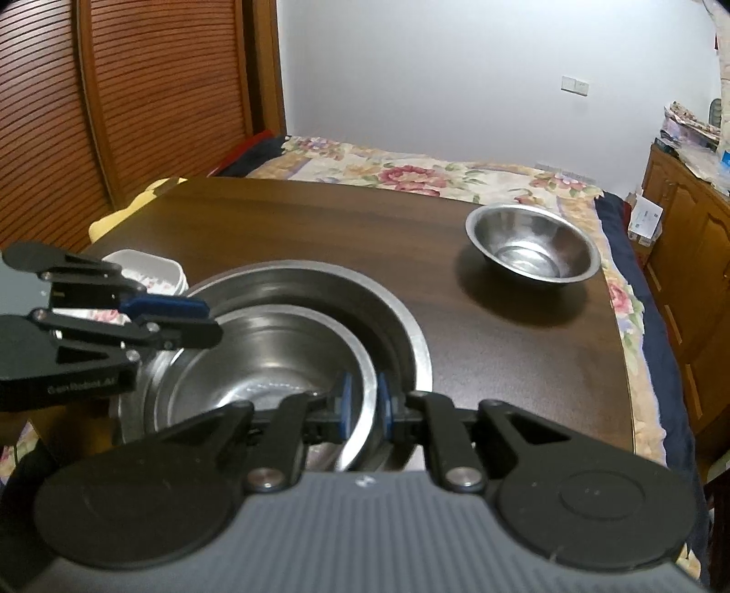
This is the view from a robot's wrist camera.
what is distance between the spot at pixel 578,162 and the dark wooden table located at 283,228
I need it in centimeters.
Answer: 210.8 centimetres
What distance is there between the spot at pixel 376,248 and the spot at pixel 404,10 in centimeters?
Answer: 206.1 centimetres
Determine whether the spot at pixel 578,162 or the spot at pixel 404,10 is closer to the camera.
Answer: The spot at pixel 404,10
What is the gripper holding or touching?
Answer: A metal bowl's rim
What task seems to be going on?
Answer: Nesting or unstacking bowls
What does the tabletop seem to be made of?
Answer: It seems to be made of dark brown wood.
how much farther is the spot at pixel 609,88 compared to the dark wooden table located at 283,228
I need it in centimeters.
Answer: 93.2 centimetres
